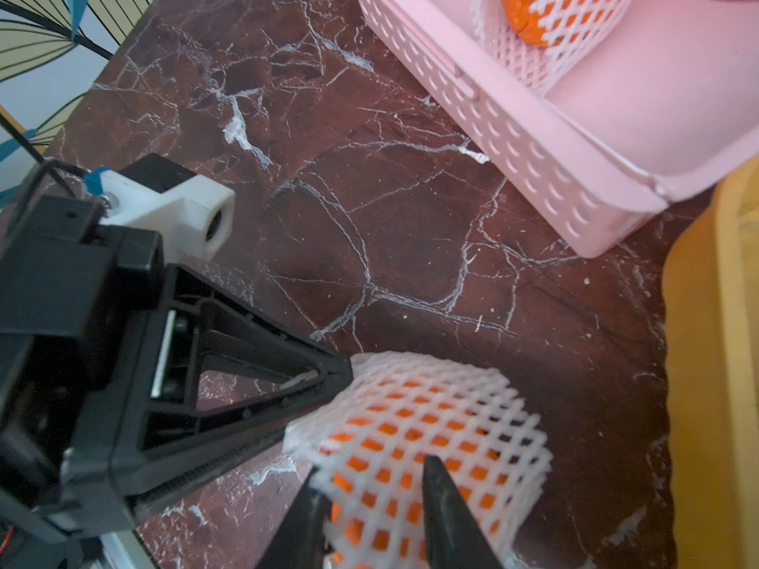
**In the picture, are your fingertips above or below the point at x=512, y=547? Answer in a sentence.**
In the picture, the fingertips are above the point at x=512, y=547.

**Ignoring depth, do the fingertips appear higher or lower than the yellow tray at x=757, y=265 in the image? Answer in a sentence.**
The fingertips are lower in the image.

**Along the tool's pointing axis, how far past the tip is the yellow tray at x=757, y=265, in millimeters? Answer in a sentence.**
Along where the gripper points, the separation between its tips and the yellow tray at x=757, y=265 is 78 mm.

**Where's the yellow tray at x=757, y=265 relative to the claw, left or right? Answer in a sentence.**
To center on the yellow tray at x=757, y=265, the arm must translate right.

